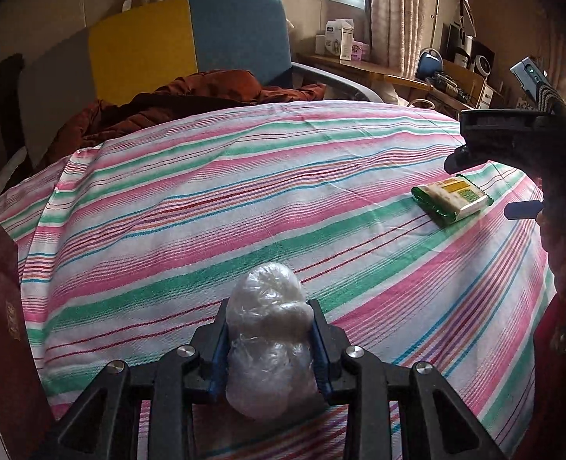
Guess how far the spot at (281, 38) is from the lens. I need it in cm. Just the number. 72.9
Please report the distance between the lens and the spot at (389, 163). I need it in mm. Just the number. 255
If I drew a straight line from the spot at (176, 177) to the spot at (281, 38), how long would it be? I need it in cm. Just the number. 89.0
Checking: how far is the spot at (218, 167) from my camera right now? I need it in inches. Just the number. 8.7
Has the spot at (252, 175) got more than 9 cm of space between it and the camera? yes
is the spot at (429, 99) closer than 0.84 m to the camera no
